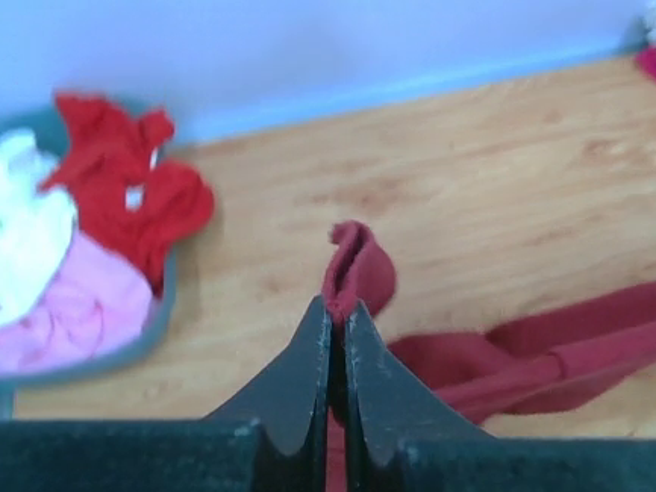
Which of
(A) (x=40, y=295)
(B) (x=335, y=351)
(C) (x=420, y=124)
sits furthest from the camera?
(C) (x=420, y=124)

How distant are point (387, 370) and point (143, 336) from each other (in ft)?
1.789

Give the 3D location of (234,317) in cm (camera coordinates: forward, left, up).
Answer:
(66.0, 10.4, -7.9)

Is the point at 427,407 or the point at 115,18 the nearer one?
the point at 427,407

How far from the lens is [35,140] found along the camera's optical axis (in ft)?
2.449

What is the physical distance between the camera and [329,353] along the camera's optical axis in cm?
11.0

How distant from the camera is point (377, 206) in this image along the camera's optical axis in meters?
0.726

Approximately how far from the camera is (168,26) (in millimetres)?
678

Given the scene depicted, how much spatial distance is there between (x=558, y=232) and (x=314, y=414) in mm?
672

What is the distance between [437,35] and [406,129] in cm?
13.0

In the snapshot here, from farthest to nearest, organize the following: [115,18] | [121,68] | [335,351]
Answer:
[121,68] → [115,18] → [335,351]

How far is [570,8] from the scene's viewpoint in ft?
2.571

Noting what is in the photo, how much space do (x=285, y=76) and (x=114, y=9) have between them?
224mm

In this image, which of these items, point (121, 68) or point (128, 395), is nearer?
point (128, 395)

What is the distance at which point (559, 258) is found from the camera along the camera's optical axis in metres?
0.673

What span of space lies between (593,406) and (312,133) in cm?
47.3

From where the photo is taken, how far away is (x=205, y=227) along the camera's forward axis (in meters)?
0.725

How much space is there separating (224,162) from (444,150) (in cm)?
28.8

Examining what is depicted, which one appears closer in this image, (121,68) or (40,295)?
(40,295)

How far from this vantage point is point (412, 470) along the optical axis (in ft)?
0.113

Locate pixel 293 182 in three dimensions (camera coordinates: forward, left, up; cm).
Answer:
(75.5, 4.4, 8.1)

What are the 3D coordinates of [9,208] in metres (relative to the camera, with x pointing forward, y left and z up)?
(0.662, 0.354, 0.042)

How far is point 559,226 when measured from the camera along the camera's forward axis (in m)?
0.696
